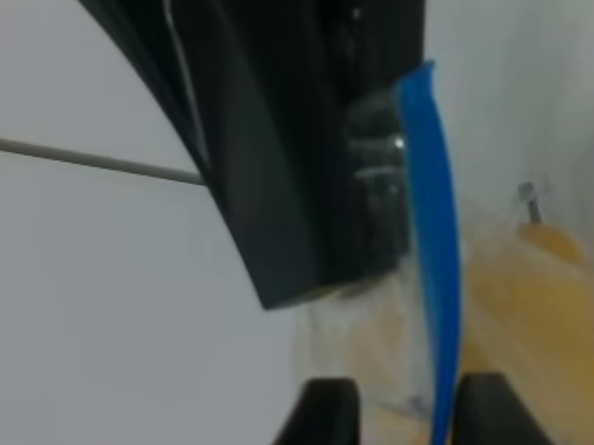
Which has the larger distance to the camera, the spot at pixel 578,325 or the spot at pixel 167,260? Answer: The spot at pixel 167,260.
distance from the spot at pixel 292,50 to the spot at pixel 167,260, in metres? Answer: Roughly 0.410 m.
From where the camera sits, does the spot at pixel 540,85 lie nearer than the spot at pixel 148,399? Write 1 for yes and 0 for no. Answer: 1
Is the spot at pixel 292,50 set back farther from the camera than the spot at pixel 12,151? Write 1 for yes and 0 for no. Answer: 0
